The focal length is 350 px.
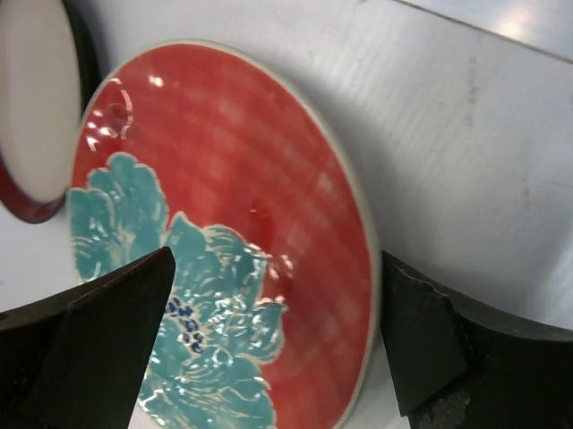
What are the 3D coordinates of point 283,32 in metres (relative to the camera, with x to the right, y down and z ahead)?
(-0.002, -0.085, 0.157)

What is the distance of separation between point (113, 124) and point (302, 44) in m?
0.121

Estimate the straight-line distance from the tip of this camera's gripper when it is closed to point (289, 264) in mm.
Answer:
13

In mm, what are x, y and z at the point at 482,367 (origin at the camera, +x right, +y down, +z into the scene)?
(38, 29, 67)

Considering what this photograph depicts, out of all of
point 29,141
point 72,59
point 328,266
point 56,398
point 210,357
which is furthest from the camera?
point 29,141

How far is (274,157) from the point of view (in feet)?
0.493

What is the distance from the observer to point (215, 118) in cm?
16.6

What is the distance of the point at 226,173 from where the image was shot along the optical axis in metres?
0.172

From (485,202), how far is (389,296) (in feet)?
0.157

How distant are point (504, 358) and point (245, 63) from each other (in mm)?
131

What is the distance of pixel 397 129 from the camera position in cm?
13.5

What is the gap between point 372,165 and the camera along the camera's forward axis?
0.142m

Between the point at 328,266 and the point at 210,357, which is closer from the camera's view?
the point at 328,266

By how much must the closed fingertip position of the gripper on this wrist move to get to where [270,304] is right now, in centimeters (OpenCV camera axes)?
(-0.1, 2.4, 2.1)

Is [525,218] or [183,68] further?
[183,68]

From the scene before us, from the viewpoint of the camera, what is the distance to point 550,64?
10.9 cm

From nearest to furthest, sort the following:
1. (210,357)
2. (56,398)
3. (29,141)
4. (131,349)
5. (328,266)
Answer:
1. (56,398)
2. (131,349)
3. (328,266)
4. (210,357)
5. (29,141)

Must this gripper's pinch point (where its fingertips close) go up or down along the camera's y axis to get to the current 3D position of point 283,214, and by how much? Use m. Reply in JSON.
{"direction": "up", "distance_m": 0.019}

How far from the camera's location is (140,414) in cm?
27.1

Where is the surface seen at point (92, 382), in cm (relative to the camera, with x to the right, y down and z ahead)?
(-5.0, 4.2, 8.9)

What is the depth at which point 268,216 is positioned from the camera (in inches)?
6.39

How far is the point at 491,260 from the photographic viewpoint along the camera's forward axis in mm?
124

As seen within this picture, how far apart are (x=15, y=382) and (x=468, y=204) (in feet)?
0.447

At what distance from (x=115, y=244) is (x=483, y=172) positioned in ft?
0.703

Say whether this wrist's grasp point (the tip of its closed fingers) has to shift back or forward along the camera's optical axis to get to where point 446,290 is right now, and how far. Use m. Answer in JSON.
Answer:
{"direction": "back", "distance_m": 0.051}

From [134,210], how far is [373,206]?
14.9 cm

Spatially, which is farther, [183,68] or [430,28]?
[183,68]
